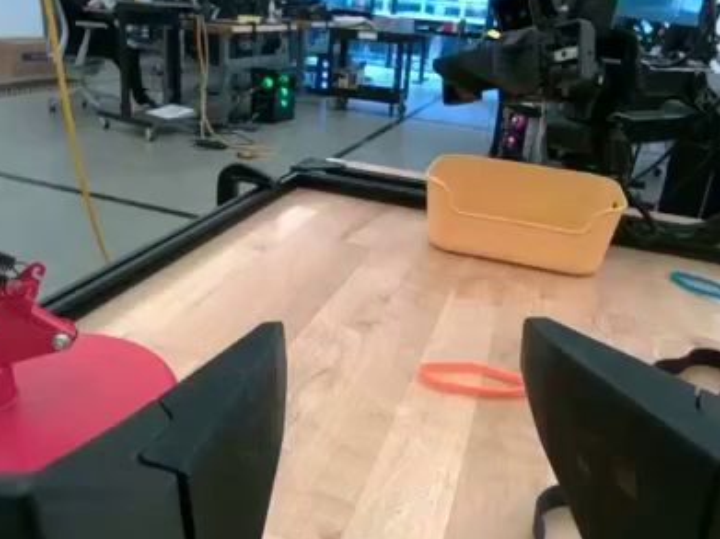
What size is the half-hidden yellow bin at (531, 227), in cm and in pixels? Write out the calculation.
Physical size ≈ 18.2 cm
Edge pixels: (428, 199), (614, 229)
Apparent size = √((614 - 428)² + (229 - 199)²) = 188 px
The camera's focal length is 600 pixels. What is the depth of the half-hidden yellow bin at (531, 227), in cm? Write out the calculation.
Depth = focal length · physical size / apparent size = 600 · 18.2 / 188 = 58.1 cm
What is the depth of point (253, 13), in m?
4.481
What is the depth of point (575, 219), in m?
0.683
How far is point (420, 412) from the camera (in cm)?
38.2
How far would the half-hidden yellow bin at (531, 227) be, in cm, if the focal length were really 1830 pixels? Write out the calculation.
Depth = focal length · physical size / apparent size = 1830 · 18.2 / 188 = 177.2 cm
